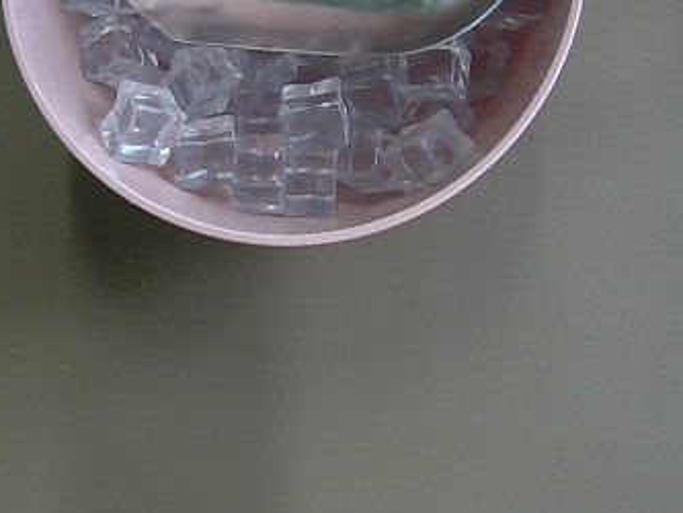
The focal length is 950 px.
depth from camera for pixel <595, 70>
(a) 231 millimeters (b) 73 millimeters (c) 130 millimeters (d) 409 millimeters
d
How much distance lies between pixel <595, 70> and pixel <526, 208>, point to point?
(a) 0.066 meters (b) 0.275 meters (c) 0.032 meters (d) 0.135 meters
a
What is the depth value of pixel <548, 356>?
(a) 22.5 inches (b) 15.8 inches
b
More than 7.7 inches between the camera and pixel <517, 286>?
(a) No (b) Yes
b
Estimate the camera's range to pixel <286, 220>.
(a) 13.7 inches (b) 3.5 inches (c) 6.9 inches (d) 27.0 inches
a
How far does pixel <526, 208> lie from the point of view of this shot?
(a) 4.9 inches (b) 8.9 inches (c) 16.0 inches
c
